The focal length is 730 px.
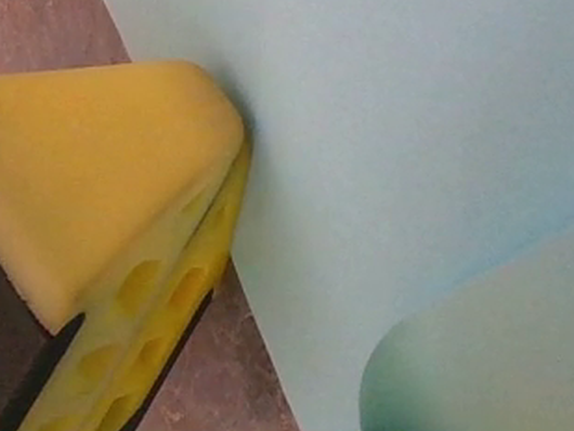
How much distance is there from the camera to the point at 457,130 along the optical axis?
7.6cm

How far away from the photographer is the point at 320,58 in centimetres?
9.4

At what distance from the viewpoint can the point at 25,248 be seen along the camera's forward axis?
0.086 metres

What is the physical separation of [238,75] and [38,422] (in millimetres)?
56

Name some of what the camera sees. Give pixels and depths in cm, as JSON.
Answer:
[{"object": "sheet", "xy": [511, 39], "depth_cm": 6.8}]

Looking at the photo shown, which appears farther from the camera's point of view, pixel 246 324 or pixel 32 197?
pixel 246 324

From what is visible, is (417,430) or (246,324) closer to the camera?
(417,430)

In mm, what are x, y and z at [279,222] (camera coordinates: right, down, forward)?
(-1, 1, 112)

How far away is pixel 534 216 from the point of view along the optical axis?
0.227ft

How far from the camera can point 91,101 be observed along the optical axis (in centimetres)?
9.8

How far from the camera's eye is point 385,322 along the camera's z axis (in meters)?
0.094

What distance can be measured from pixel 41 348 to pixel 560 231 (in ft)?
0.191

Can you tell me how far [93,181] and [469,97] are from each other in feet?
0.155

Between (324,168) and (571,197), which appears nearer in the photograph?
(571,197)

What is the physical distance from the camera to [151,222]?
0.307ft

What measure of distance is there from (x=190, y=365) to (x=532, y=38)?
11.2 cm

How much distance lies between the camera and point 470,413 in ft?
0.251

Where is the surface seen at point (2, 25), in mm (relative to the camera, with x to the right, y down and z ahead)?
(-83, -56, 221)
